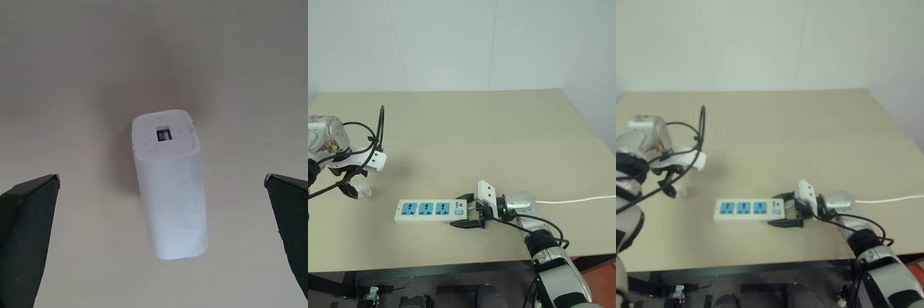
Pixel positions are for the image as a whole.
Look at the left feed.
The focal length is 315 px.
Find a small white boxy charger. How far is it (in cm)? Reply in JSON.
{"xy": [170, 181], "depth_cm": 10.0}
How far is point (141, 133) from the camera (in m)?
0.105
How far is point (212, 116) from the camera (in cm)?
12.2
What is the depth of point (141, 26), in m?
0.104
